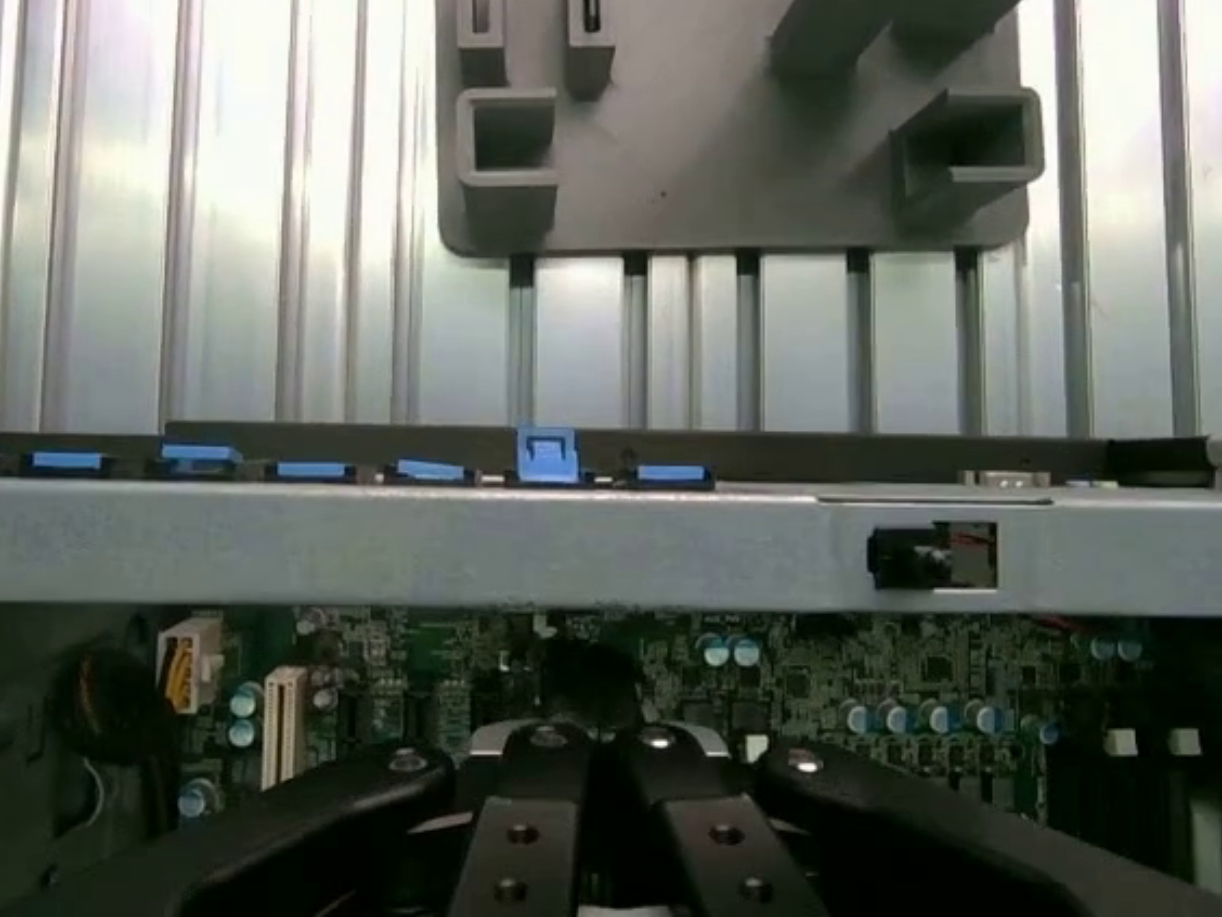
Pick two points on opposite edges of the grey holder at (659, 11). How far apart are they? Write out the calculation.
Actual size ~ 21.0 cm
Opposite edges: (438, 67), (1017, 67)
Apparent size = 1017 - 438 = 579 px
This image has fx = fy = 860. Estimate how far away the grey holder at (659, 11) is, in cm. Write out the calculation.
Distance = focal length * actual size / apparent size = 860 * 21.0 / 579 = 31.2 cm
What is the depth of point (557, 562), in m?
0.122
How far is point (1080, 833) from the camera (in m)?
0.269
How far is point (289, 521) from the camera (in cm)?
12.1
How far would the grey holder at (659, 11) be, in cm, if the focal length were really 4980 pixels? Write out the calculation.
Distance = focal length * actual size / apparent size = 4980 * 21.0 / 579 = 180.6 cm
